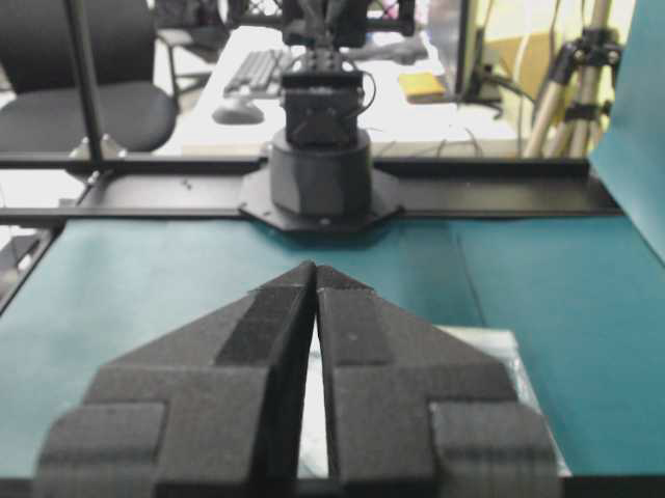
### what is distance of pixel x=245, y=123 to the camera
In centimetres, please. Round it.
113 centimetres

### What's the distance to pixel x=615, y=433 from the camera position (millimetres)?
515 millimetres

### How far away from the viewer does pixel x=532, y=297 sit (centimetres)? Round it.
67 centimetres

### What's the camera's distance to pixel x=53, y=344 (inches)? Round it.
23 inches

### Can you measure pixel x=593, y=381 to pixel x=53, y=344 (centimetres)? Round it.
47 centimetres

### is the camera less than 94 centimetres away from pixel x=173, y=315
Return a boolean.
true

